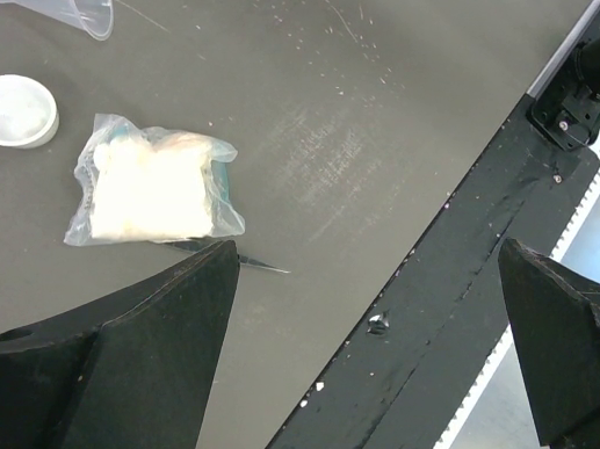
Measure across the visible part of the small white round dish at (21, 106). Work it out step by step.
Real size: about 4.5 cm
Edges: (22, 77), (22, 147)
Size in pixels = 147 - 77 = 70 px
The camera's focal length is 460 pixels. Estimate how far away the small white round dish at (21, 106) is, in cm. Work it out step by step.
Depth = focal length * real size / size in pixels = 460 * 4.5 / 70 = 29.6 cm
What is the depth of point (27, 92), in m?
0.280
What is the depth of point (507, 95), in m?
0.448
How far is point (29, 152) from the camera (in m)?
0.306
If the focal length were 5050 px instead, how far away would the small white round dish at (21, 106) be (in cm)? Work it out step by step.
Depth = focal length * real size / size in pixels = 5050 * 4.5 / 70 = 324.6 cm
